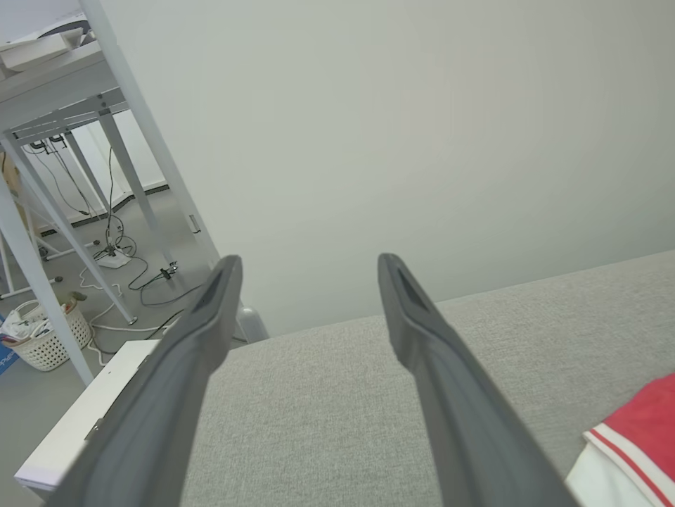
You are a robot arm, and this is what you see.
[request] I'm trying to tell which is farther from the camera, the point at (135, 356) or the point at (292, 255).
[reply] point at (135, 356)
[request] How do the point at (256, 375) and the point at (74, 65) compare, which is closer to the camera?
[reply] point at (256, 375)
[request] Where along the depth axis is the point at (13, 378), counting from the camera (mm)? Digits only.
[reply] 1057
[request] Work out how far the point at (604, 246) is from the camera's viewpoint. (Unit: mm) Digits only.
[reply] 576
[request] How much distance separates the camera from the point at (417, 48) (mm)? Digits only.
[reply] 424
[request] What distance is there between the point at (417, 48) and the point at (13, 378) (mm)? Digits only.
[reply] 1552
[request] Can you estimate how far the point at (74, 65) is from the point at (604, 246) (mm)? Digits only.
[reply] 874
